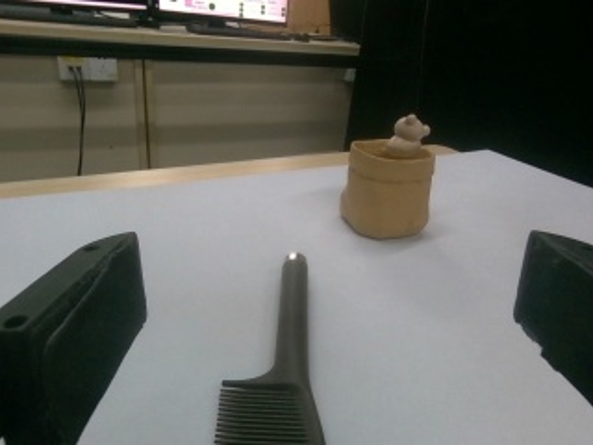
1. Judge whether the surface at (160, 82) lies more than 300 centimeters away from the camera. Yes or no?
no
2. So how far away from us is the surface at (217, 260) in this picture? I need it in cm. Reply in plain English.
Estimated at 31.3 centimeters.
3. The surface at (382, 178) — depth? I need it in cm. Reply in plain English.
Its depth is about 34.4 centimeters.
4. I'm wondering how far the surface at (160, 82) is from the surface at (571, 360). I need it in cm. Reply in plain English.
That's roughly 152.8 centimeters.
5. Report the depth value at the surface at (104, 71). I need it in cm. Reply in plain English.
125.9 centimeters.
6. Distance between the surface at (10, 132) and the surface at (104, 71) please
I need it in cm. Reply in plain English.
The distance is about 34.4 centimeters.
